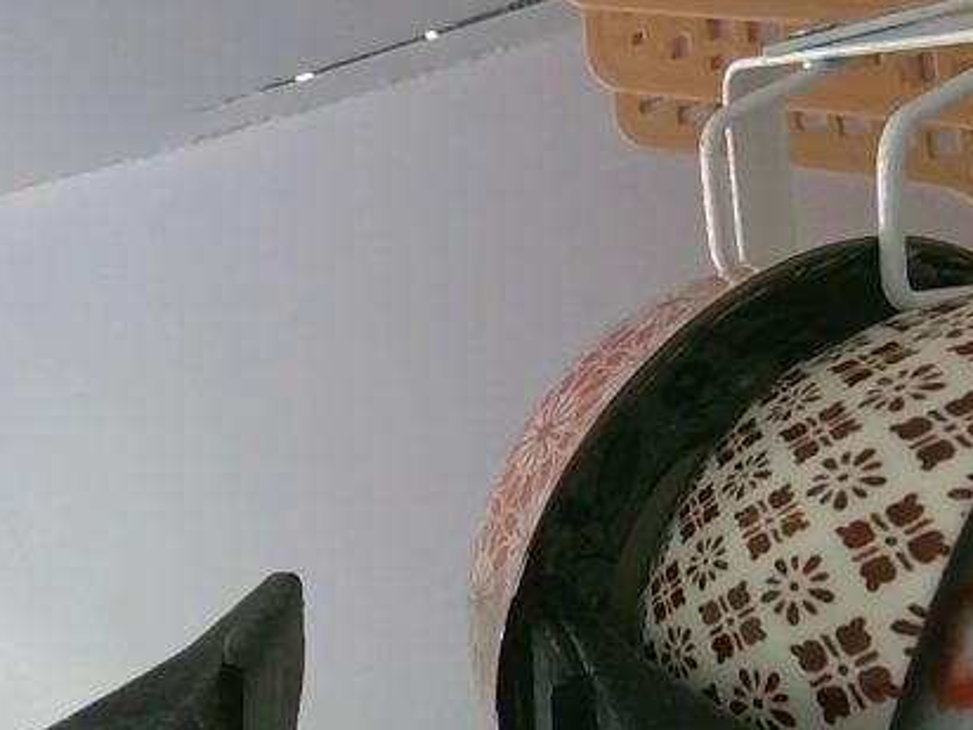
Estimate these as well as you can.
How far does the red-pink bowl at pixel [572, 457] sit from the gripper fingertips in inches? -> 1.5 inches
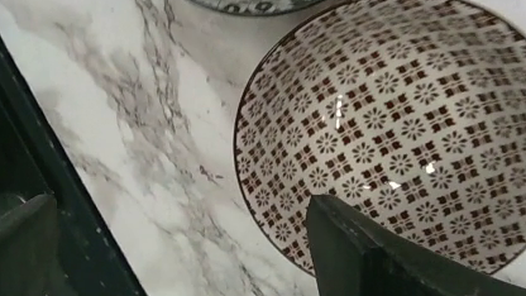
How far does the beige-brown bowl at pixel [405, 132] sit from the gripper fingertips in inches? -> 4.9 inches
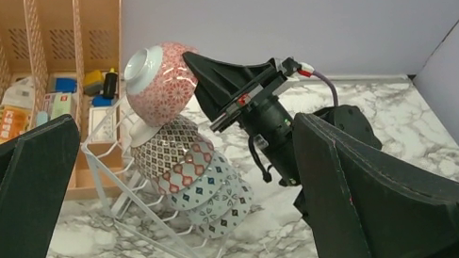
How far does the red-pink bowl at pixel [163, 85] sit from the gripper fingertips in inches? -> 11.2 inches
